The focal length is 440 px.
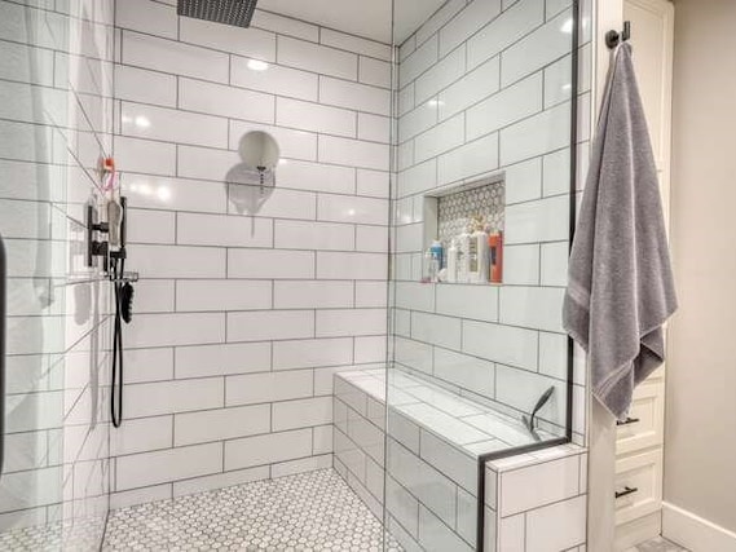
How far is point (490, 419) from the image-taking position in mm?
1448

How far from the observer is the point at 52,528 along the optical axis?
2.78 ft

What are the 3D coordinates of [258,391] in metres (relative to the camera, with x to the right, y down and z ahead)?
(-0.51, 0.54, 2.06)

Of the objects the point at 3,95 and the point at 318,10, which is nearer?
the point at 3,95

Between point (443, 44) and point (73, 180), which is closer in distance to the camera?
point (73, 180)

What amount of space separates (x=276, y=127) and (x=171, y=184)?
542mm

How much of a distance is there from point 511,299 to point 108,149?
1.59 meters

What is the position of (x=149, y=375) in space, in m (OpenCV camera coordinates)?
(-0.91, 0.42, 1.87)

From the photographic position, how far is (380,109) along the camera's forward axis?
7.52 feet

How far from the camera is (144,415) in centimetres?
186

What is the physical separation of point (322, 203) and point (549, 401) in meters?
1.37

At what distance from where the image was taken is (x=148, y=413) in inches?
73.6

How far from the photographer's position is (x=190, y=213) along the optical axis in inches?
75.9

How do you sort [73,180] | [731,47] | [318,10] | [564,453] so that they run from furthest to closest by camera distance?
[318,10]
[731,47]
[564,453]
[73,180]

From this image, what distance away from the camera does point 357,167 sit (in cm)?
225

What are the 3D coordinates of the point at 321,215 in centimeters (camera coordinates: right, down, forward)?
(-23, -30, 217)

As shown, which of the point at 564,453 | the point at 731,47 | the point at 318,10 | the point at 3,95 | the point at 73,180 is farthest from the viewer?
the point at 318,10

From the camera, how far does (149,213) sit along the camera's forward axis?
6.09 feet

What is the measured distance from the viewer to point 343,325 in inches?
87.5

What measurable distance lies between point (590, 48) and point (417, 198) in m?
0.81

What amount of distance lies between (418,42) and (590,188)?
3.68 ft

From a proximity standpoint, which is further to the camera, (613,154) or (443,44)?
(443,44)

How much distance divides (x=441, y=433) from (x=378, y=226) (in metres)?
1.20
